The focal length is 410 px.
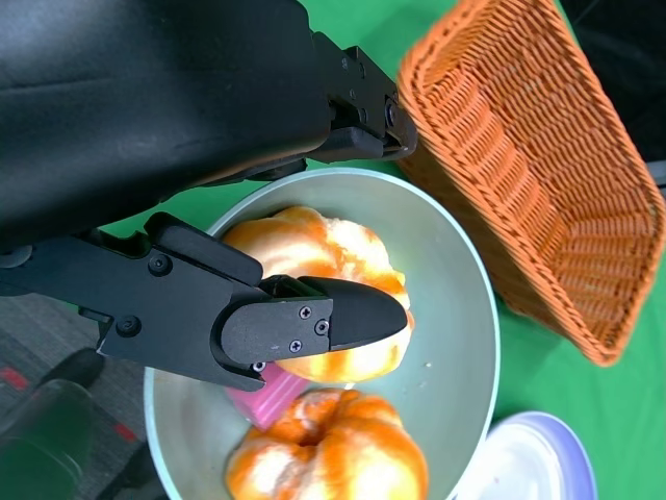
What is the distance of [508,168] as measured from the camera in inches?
15.35

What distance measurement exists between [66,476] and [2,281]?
0.35m

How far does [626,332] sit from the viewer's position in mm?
334

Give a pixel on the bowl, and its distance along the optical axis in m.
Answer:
(458,311), 0.271 m

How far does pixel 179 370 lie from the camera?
0.323 feet

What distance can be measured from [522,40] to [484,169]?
0.368 ft

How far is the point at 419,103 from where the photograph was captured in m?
0.25

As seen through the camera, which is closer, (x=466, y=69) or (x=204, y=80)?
(x=204, y=80)

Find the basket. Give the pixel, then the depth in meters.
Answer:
(532, 177), 0.408 meters

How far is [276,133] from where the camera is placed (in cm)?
8.4

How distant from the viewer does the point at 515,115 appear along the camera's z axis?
38.4cm

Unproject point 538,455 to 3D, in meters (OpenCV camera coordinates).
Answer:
(0.190, 0.196, 0.386)

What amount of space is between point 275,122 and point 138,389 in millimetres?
903

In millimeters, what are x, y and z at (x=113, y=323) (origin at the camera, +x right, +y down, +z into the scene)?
(-50, 16, 90)

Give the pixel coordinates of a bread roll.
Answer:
(329,248)

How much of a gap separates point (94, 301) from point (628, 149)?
0.43 metres

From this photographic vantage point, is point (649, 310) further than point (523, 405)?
Yes

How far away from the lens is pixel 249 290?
107 millimetres

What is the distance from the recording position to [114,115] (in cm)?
6.2

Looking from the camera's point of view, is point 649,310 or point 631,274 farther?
point 649,310
